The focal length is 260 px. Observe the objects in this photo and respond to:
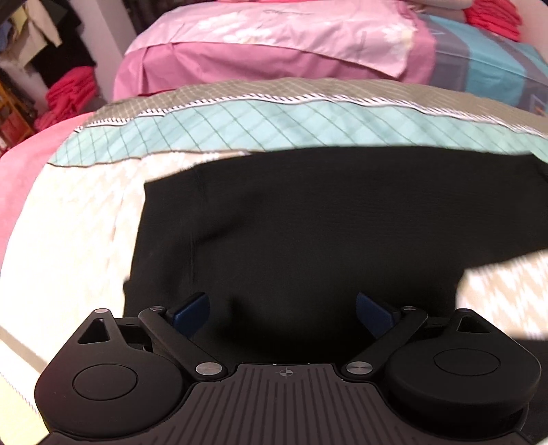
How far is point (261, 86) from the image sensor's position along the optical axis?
288 millimetres

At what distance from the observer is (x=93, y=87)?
1273 millimetres

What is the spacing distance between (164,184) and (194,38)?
0.67 metres

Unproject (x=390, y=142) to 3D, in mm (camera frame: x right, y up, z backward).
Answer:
(105, 89, -225)

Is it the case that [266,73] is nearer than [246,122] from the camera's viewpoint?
No

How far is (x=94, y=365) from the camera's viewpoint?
0.05m

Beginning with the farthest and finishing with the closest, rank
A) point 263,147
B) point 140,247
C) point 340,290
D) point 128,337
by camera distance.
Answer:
1. point 263,147
2. point 140,247
3. point 340,290
4. point 128,337

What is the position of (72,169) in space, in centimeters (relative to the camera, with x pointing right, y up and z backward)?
(-31.0, 9.2, -26.9)

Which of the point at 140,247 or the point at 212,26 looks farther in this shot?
the point at 212,26

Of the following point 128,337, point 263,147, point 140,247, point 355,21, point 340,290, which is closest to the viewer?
point 128,337

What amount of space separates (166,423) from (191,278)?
134 millimetres

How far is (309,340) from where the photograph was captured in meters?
0.15

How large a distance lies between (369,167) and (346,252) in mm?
80

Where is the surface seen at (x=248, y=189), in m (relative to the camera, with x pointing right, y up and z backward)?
(-0.028, 0.035, -0.202)

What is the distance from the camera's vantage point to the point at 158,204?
21.1 cm

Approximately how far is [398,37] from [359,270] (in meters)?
0.70

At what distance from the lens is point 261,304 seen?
16.2 centimetres

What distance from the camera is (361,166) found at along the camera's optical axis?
0.667 ft

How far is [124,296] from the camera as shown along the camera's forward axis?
7.52 inches

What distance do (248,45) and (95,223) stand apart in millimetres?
624

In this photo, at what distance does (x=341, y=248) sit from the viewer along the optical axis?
0.571 feet

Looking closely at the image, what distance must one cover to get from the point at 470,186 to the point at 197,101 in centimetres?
32.0

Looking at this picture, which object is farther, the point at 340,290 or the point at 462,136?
the point at 462,136
